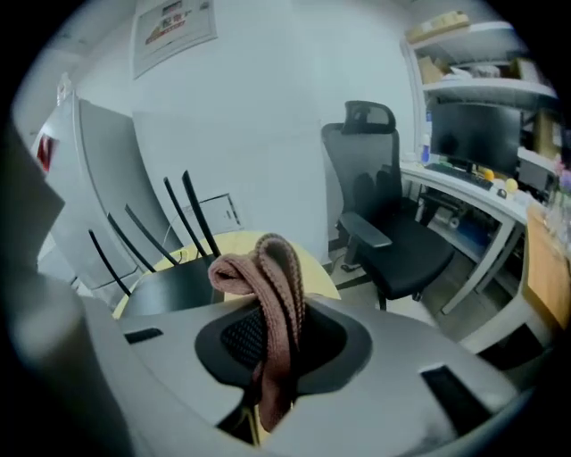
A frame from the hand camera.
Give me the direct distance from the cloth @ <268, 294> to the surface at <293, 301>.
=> approx 1.8 cm
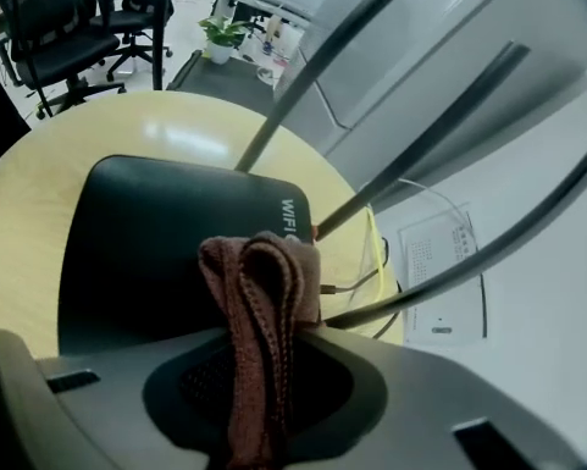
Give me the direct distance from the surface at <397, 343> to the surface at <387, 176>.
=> approx 24.8 cm
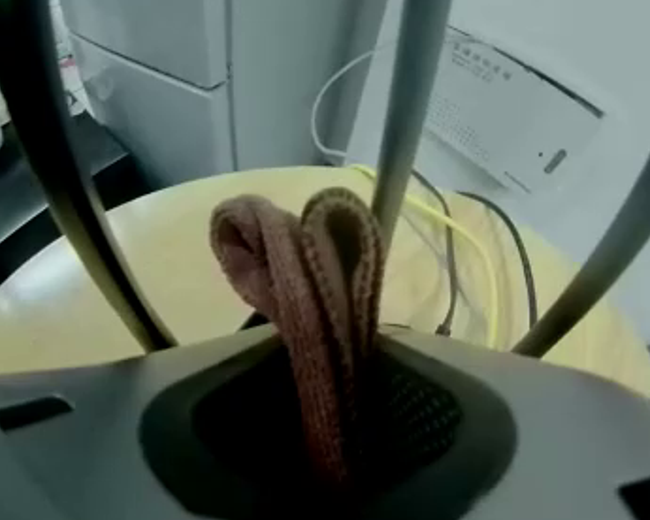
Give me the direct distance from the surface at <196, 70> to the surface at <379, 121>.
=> approx 38.5 cm
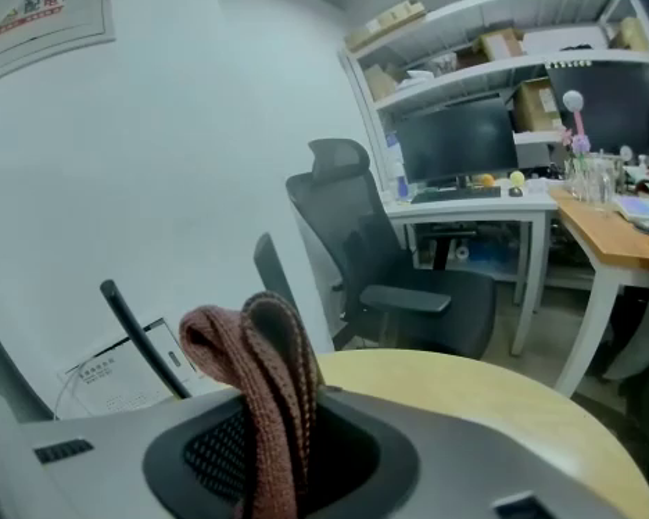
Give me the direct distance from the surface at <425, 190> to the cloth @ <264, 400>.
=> approx 134.9 cm
